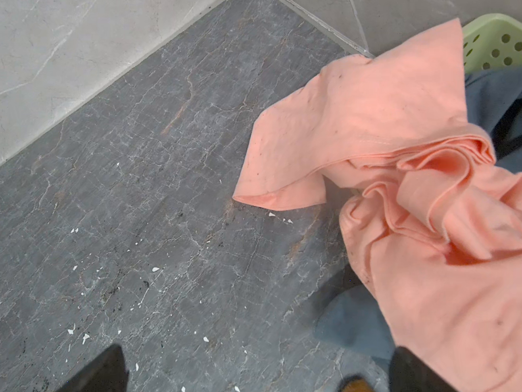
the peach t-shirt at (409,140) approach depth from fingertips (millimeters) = 150
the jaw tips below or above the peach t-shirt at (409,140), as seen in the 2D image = below
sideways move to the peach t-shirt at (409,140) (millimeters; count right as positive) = 124
